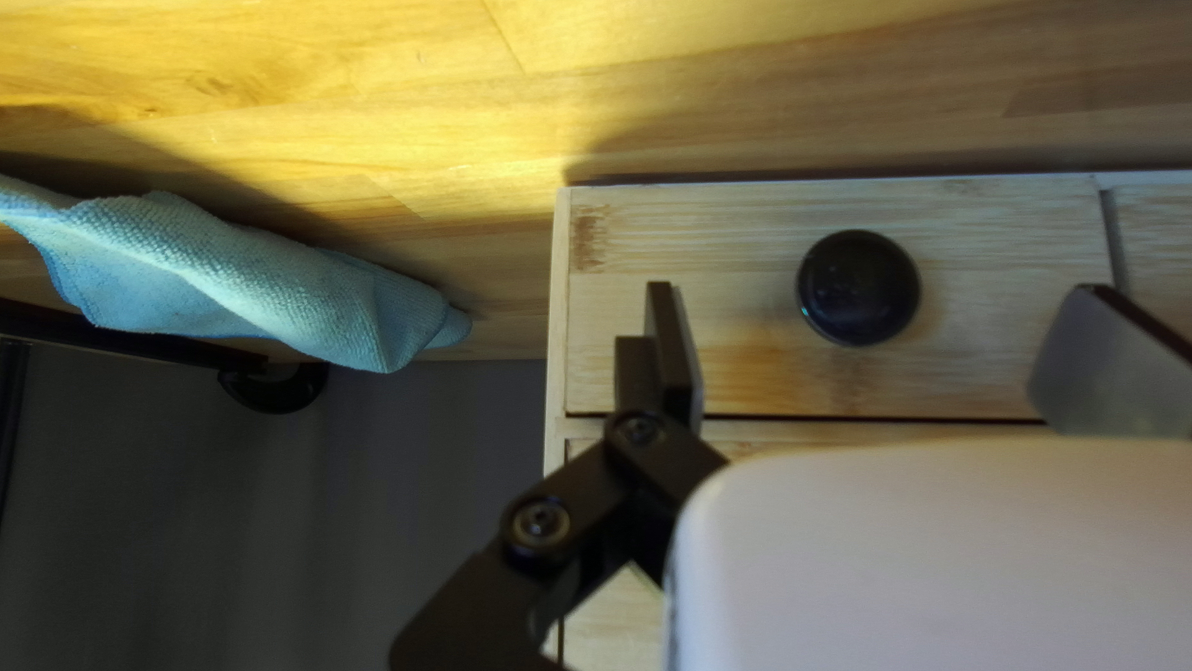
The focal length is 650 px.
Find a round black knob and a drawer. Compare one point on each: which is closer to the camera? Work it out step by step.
Round black knob: pixel (858, 286), depth ≈ 17.9 cm
Drawer: pixel (726, 243), depth ≈ 20.1 cm
Comparison: 17.9 < 20.1
Answer: round black knob
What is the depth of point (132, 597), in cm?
70.4
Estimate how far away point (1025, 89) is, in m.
0.16
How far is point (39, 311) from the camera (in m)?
0.44
